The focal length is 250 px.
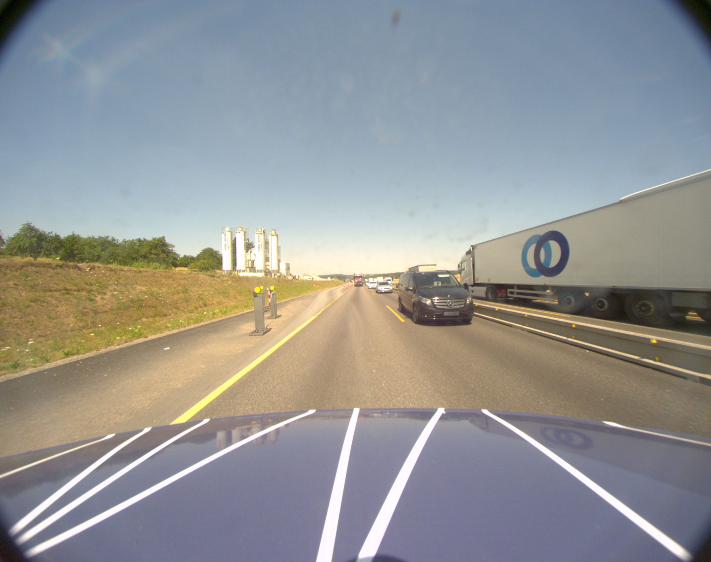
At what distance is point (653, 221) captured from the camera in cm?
692

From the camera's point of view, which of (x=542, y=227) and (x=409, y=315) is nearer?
(x=409, y=315)

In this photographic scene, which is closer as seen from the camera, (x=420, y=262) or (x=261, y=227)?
(x=420, y=262)

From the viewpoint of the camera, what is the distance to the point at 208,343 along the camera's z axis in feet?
24.0

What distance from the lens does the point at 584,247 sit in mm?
9087

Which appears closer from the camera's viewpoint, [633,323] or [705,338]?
[705,338]

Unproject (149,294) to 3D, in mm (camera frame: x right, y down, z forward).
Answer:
(-11847, 609, 14239)

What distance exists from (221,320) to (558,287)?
50.1ft

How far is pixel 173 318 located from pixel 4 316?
224 inches

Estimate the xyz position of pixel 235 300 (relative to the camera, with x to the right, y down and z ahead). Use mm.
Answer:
(-10254, 1450, 21084)

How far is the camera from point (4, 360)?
644cm

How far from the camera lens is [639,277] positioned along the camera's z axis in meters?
7.31

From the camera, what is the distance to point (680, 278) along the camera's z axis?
6351 millimetres

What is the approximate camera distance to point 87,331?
31.0 feet

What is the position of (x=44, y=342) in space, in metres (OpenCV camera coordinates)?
(-10.06, 1.87, 8.05)

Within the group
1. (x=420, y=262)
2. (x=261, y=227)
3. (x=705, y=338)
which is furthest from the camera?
(x=261, y=227)

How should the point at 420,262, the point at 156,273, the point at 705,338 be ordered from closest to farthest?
the point at 705,338
the point at 156,273
the point at 420,262

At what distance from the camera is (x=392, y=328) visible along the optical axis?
8.77 metres

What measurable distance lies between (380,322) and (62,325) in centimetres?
1161

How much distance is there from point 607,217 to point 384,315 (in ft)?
28.6

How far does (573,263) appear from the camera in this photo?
31.4ft

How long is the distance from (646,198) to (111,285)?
2196 cm

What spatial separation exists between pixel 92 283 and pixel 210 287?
8607 millimetres
